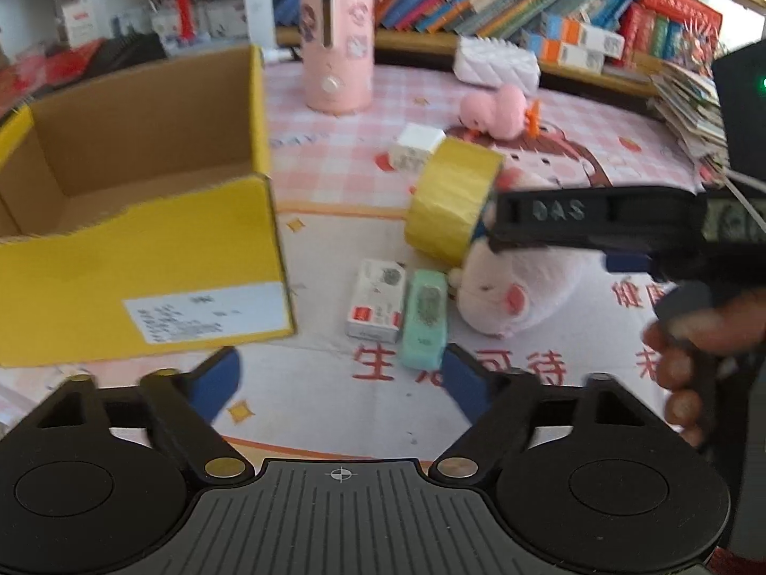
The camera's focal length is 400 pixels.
Prompt: Of the two ends of the x-interval covering the white-and-red packet at [375, 298] and the pig toy, which, right or left, is set by the white-and-red packet at [375, 298]?
Response: Left

Prompt: Which direction, left or right, must x grow across the image so that the pig toy gets a larger x than the white-and-red packet at [375, 298]?
Response: Right

